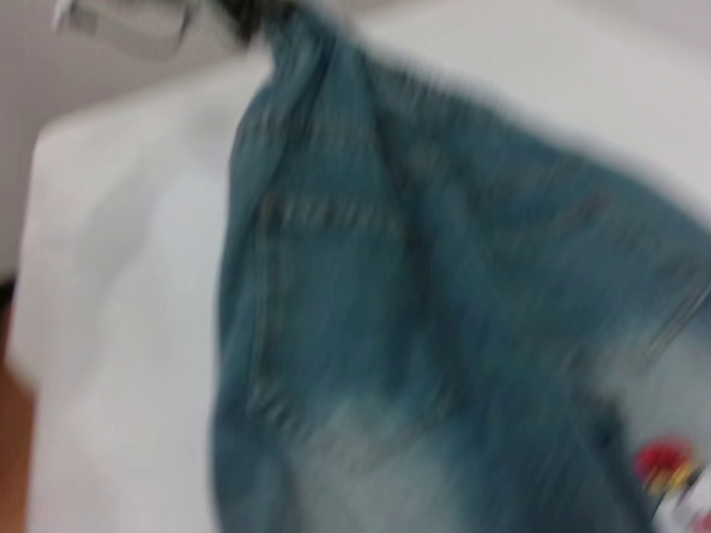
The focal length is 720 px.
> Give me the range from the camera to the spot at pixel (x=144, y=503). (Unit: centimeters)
It's about 38.8 cm away.
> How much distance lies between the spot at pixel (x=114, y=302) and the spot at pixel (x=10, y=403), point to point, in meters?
That's roughly 1.205 m.
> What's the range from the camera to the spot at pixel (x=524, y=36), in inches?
26.0 in, roughly.
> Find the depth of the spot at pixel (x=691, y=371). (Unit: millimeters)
Roughly 368 mm from the viewpoint.
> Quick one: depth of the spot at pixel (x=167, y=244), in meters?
Around 0.552 m.
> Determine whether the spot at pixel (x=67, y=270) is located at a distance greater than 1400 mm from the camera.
No.
